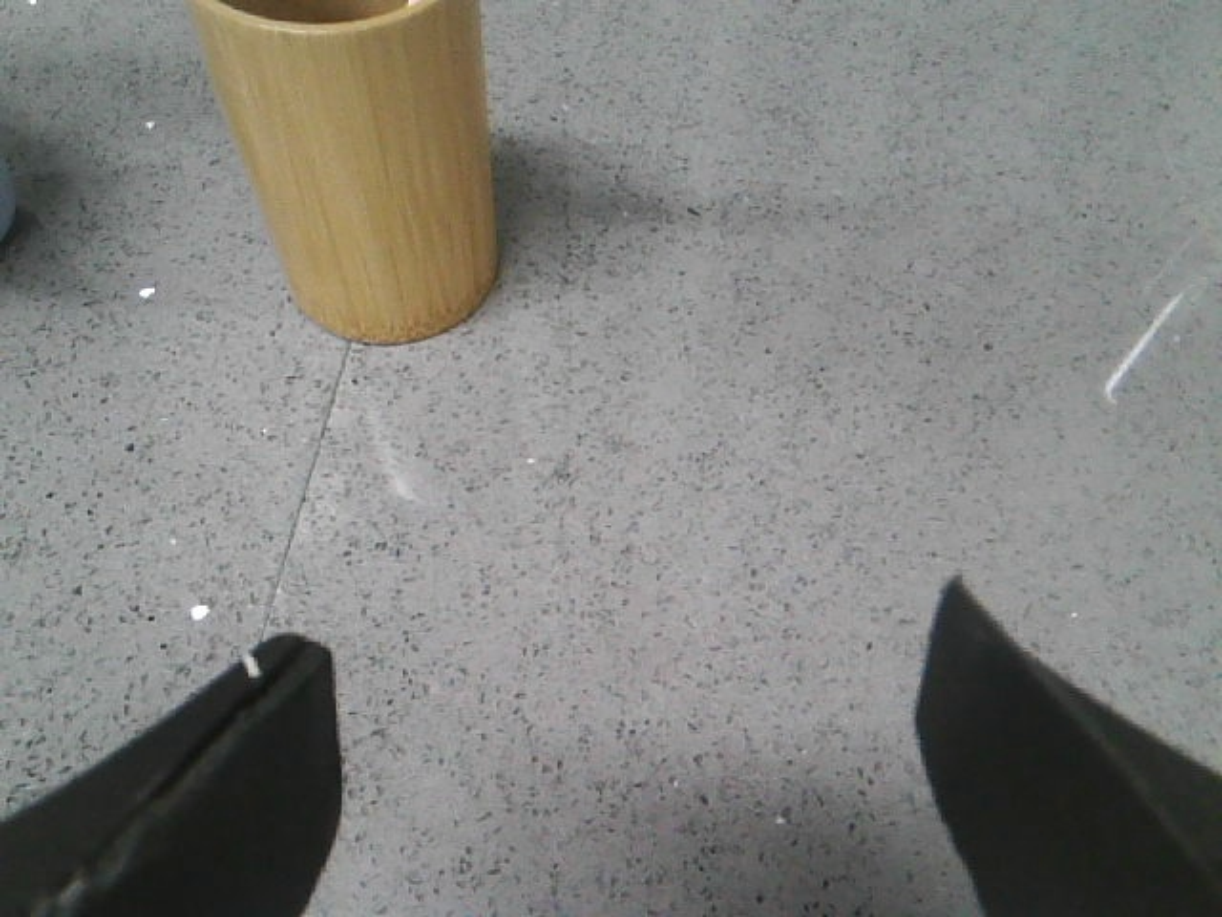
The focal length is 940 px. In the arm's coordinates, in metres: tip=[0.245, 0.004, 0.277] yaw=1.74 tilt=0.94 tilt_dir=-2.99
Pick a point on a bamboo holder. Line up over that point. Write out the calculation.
Bamboo holder: at (354, 104)
Where the gripper would land: (620, 892)
Error right in the picture ≈ -0.069 m
Error up in the picture ≈ 0.179 m
Picture right, in the arm's axes = (cos(yaw), sin(yaw)) = (cos(1.74), sin(1.74)) = (-0.168, 0.986)
Picture up, in the arm's axes = (-sin(yaw), cos(yaw)) = (-0.986, -0.168)
Move = error right × picture right + error up × picture up = -0.069 × (-0.168, 0.986) + 0.179 × (-0.986, -0.168) = (-0.165, -0.098) m
Target = tip + move = (0.245, 0.004) + (-0.165, -0.098) = (0.080, -0.094) m
Distance to move = √((-0.165)² + (-0.098)²) = 0.192 m
Already lined up (within 0.02 m)? 0.192 ≥ 0.02, so no
